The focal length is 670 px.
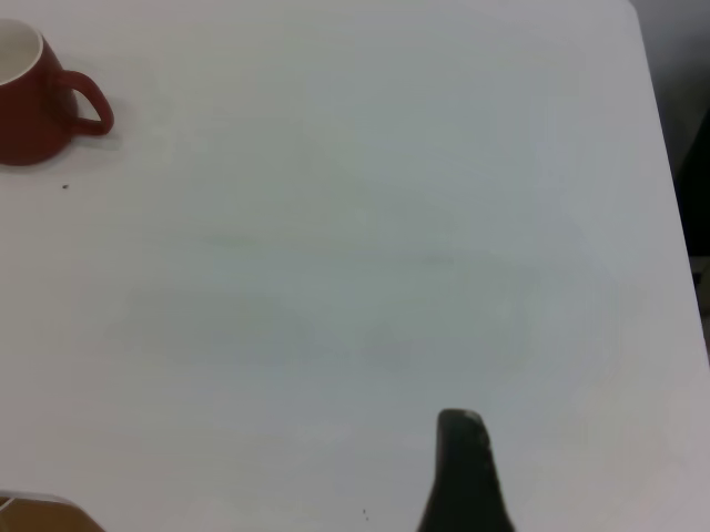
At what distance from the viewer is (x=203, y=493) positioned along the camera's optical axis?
17.11 inches

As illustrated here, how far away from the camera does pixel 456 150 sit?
57.8 centimetres

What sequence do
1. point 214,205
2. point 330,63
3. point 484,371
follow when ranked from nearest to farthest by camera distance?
point 484,371
point 214,205
point 330,63

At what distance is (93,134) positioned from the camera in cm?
56.1

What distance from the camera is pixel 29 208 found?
1.757 feet

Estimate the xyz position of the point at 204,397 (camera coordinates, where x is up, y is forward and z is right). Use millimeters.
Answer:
(-87, 465, -99)

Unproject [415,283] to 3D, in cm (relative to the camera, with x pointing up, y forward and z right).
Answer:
(-0.9, 51.4, 5.1)

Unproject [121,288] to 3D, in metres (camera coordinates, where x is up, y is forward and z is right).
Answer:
(-0.013, 0.504, -0.169)

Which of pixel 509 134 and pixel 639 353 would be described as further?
pixel 509 134

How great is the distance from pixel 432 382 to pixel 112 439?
0.219 m

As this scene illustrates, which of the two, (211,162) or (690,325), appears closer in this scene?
(690,325)

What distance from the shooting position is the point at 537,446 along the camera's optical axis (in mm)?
456

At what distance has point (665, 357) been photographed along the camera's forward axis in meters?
0.491

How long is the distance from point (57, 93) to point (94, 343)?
19.3cm

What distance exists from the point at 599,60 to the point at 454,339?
0.325 meters

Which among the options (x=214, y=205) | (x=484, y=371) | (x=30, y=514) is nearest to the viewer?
(x=30, y=514)

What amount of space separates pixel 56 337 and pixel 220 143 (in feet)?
0.673

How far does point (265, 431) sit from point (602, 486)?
225 mm

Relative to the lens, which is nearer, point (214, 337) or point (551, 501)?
point (551, 501)

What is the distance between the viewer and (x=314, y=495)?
436 mm

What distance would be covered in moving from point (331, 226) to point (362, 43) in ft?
0.676

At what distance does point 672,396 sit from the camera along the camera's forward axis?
477mm

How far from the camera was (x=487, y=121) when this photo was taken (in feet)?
1.950
